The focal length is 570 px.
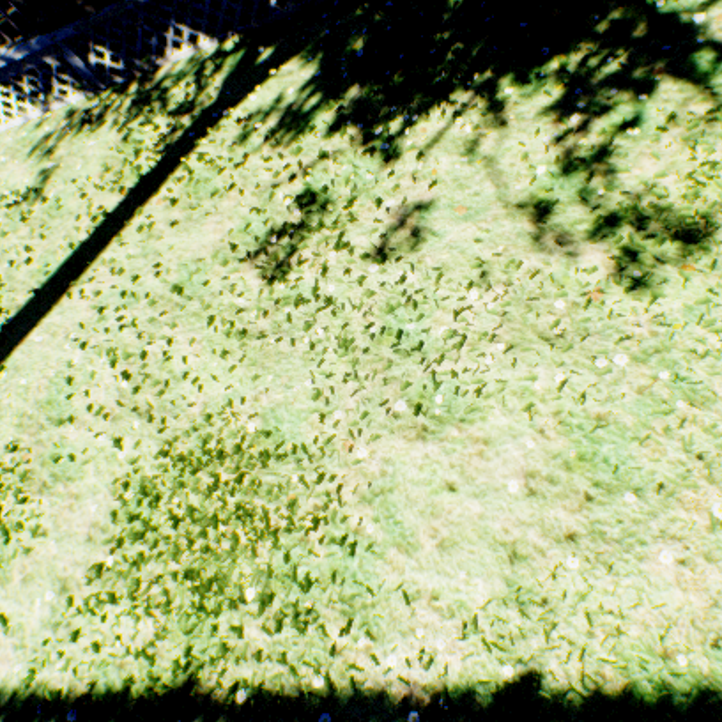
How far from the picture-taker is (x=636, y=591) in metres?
3.46

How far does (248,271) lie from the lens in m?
6.12

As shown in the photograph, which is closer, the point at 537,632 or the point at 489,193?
the point at 537,632

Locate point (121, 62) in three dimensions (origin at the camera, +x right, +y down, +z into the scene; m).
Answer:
(-3.74, -4.70, 8.96)

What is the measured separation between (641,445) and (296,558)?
269 centimetres

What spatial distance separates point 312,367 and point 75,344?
3247mm

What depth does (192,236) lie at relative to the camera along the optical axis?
678cm

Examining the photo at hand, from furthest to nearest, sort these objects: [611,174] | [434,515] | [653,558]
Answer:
[611,174] > [434,515] > [653,558]

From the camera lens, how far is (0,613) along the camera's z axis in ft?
17.7

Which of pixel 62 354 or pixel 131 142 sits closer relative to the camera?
pixel 62 354

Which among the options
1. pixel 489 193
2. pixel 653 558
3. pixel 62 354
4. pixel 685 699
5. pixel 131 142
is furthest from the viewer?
pixel 131 142

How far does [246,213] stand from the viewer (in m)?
6.56

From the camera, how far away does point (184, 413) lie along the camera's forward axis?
560 cm

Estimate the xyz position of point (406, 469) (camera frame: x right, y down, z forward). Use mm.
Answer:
(361, 838, 4422)

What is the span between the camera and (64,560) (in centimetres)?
541

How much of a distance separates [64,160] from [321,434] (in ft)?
22.6

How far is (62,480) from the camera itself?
587 centimetres

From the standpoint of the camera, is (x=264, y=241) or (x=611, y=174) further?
(x=264, y=241)

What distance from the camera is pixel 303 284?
5.72 m

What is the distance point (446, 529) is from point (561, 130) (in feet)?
12.6

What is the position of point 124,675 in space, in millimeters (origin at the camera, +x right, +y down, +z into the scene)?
(-1842, 2458, 4660)

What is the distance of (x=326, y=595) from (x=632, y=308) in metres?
3.15

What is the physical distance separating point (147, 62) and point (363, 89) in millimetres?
4577
